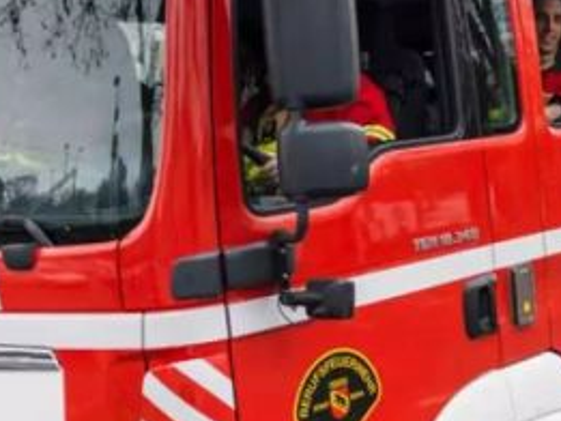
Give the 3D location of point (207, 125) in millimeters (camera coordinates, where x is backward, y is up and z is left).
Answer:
(-2830, 184, 152)

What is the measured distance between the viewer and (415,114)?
11.1ft

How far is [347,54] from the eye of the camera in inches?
105

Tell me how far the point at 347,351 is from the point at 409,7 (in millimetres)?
974

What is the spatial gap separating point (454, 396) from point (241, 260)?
0.82 meters

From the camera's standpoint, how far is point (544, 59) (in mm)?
3822

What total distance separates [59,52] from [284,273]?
28.8 inches

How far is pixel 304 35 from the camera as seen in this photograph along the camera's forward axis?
8.72ft

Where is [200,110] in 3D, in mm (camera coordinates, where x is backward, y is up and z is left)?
(-2824, 217, 165)

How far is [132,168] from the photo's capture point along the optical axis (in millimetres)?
2848

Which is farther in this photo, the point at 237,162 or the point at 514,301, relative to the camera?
the point at 514,301

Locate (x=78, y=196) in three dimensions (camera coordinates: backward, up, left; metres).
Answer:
(-2.94, 0.03, 0.44)

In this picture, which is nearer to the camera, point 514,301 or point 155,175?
point 155,175

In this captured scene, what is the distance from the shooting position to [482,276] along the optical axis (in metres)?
3.42

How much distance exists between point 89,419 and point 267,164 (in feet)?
2.32

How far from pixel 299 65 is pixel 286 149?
0.59 feet

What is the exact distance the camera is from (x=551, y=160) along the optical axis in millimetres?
3669

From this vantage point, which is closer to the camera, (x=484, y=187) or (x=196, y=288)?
(x=196, y=288)

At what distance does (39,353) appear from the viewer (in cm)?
296

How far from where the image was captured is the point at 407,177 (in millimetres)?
3223

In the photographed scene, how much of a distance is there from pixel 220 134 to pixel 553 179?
124 centimetres
